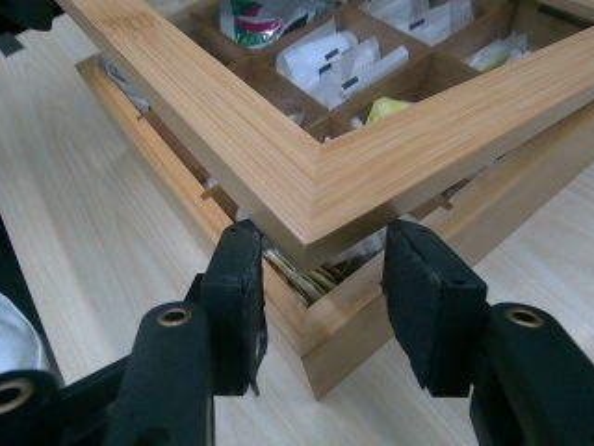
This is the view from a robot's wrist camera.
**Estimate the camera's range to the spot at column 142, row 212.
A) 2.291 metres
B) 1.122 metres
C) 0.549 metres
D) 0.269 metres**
D)

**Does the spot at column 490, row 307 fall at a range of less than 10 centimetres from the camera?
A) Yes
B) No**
A)

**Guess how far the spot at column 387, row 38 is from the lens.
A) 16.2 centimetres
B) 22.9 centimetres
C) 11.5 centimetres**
B)

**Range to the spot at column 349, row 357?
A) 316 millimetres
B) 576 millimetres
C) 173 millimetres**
C)

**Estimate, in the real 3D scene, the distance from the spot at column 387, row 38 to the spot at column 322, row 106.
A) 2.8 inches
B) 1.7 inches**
A)

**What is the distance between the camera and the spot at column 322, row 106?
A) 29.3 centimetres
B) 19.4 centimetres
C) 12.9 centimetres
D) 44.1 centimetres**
B)

